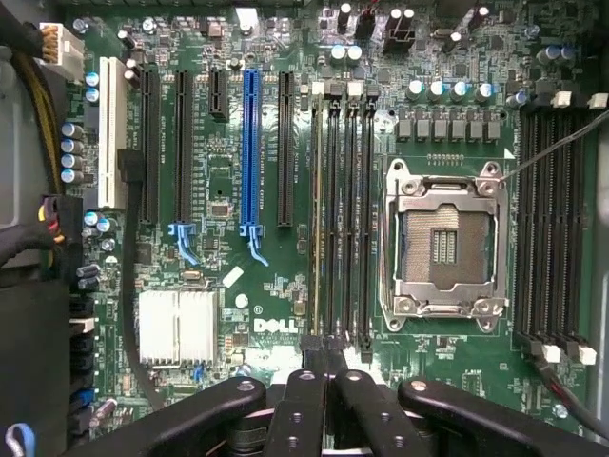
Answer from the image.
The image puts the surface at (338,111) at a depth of 22cm.
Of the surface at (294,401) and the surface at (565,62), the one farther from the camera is the surface at (565,62).
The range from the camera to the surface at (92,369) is 23cm.
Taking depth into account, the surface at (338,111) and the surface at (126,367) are 20cm apart.
